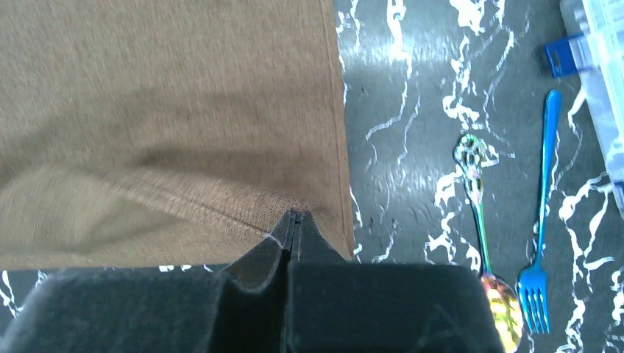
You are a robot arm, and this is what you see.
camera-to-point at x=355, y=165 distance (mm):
281
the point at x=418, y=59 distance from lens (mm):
251
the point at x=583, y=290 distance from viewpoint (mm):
297
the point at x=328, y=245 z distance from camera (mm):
98
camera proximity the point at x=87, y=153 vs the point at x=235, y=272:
point at x=235, y=272
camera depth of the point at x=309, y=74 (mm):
261
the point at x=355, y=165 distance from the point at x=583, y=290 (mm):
247
